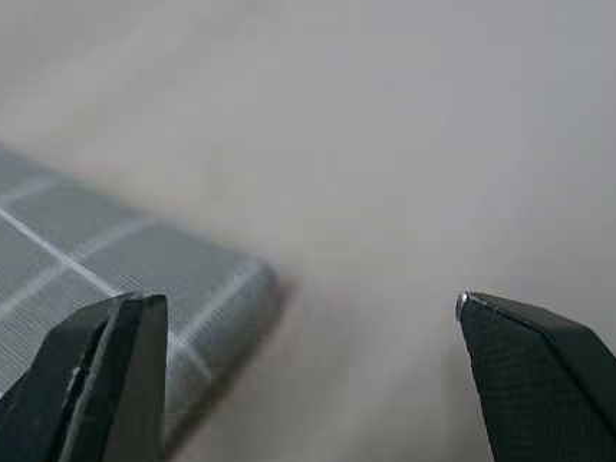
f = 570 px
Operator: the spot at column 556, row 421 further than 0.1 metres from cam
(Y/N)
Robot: N
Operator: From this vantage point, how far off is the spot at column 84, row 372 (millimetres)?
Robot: roughly 64 millimetres
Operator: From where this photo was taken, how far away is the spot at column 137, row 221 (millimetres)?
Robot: roughly 168 millimetres
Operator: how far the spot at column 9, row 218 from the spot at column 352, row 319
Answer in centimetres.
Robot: roughly 11.7 centimetres
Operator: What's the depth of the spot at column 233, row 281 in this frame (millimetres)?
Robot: roughly 146 millimetres
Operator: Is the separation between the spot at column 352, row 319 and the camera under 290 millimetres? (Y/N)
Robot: Y
